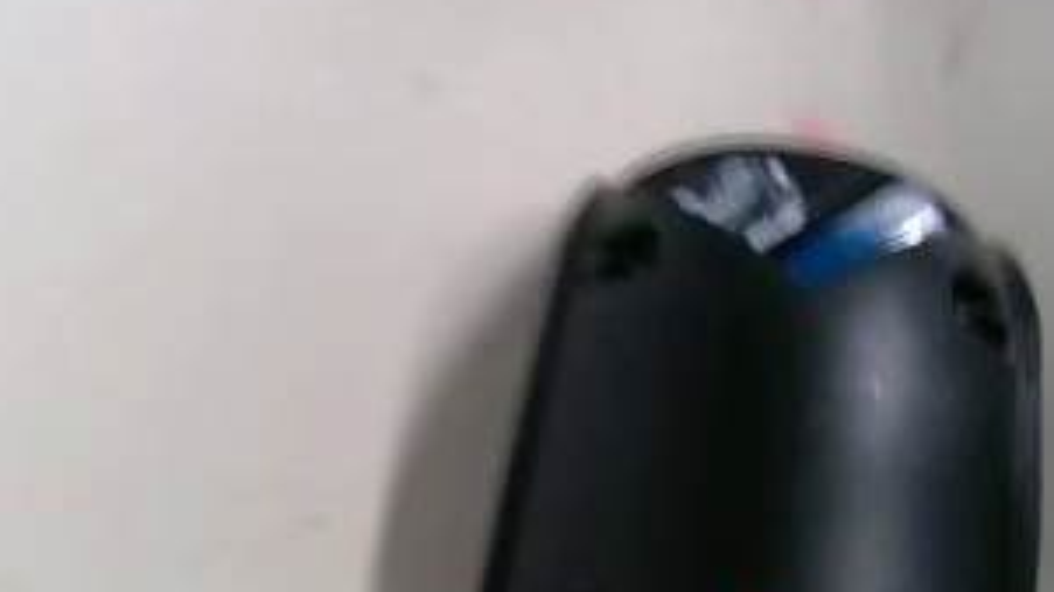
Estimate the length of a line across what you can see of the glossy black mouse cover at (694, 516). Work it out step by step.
True span ≈ 6.3 cm
Endpoints: (506, 485), (1034, 573)
Apparent span = √((1034 − 506)² + (573 − 485)²) = 535 px
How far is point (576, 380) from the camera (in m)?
0.168
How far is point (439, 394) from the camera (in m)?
0.188
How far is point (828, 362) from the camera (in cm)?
16.1
